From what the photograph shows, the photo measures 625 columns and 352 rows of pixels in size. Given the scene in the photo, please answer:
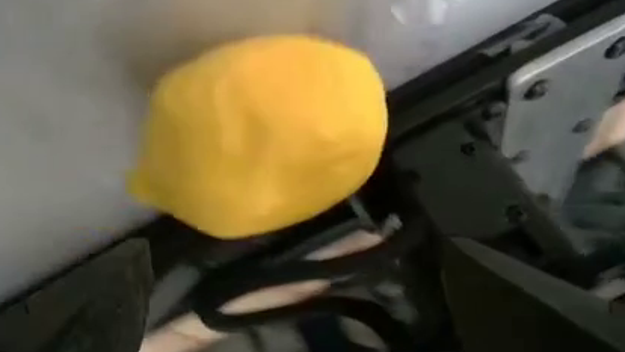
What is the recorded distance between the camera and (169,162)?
0.122 m

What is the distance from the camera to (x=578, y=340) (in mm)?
73

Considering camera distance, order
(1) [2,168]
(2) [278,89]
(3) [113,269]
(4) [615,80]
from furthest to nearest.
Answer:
(4) [615,80], (1) [2,168], (2) [278,89], (3) [113,269]

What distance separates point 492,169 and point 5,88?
0.489ft

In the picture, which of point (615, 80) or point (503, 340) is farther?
point (615, 80)

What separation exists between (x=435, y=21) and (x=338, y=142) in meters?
0.074

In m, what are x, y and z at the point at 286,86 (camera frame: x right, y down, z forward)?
(-0.007, -0.021, 0.118)

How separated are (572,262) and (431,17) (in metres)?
0.088

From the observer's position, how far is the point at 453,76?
19.2cm

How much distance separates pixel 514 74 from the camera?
7.37 inches

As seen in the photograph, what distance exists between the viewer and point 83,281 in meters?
0.079

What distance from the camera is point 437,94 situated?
0.187m

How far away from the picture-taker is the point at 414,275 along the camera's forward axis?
0.174 meters

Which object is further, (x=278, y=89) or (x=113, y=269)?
(x=278, y=89)

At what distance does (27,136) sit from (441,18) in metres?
0.140

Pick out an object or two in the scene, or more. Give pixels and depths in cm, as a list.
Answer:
- yellow lemon (261,130): 11.7 cm

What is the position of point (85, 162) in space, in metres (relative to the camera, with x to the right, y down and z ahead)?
(-0.078, -0.005, 0.161)

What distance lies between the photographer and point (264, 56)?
0.119 metres
